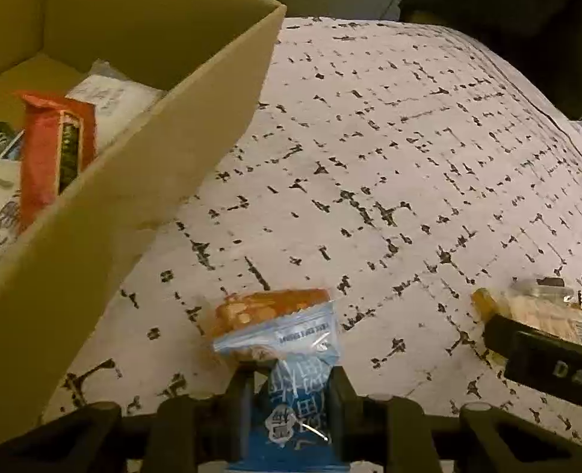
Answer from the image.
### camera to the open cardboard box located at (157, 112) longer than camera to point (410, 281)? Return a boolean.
false

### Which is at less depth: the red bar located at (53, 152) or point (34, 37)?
the red bar located at (53, 152)

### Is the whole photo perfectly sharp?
No, the picture looks somewhat soft and grainy, with smeared fine detail.

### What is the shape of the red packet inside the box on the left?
It is a narrow, upright, roughly rectangular packet.

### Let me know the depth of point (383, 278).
~236 mm

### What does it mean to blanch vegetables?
Boil them briefly, then cool in ice water

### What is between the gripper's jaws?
A blue and clear plastic packet

